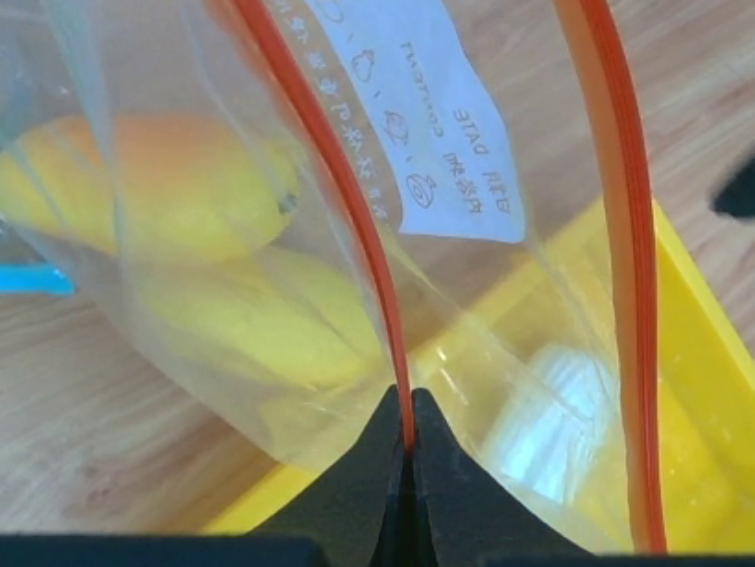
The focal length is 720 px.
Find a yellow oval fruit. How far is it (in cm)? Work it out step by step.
Position in the image: (176, 194)
Edge pixels: (132, 260), (147, 113)
Span in pixels = √((147 − 132)² + (260 − 113)²) = 148 px
True span ≈ 5.9 cm
Depth = focal length × true span ÷ span in pixels = 720 × 5.9 ÷ 148 = 28.7 cm
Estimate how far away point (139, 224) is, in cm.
27.8
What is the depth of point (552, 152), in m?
0.42
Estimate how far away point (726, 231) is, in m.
0.47
